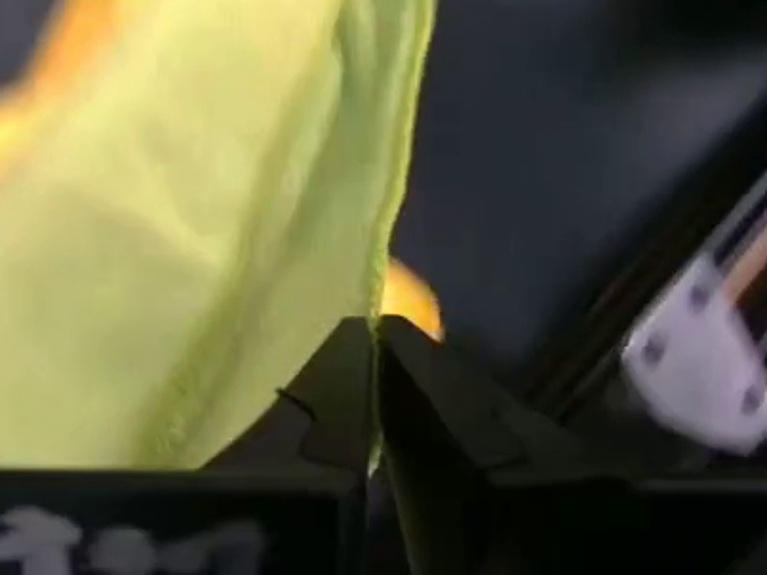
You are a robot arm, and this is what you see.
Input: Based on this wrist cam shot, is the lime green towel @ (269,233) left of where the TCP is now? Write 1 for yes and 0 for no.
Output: 1
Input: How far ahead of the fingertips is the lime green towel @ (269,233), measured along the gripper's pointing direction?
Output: 6.2cm
